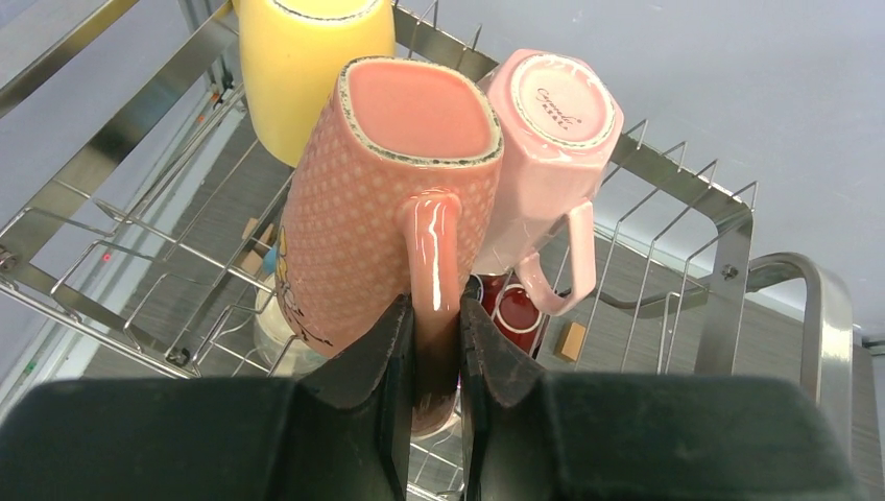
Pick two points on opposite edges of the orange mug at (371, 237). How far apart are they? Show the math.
Actual size: about 6.9 cm
Edges: (282, 220), (474, 258)
Size in pixels = sqrt((474 - 282)^2 + (258 - 220)^2) = 196 px
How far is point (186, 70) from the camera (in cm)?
26.0
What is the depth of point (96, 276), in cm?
54.4
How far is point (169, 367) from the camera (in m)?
0.19
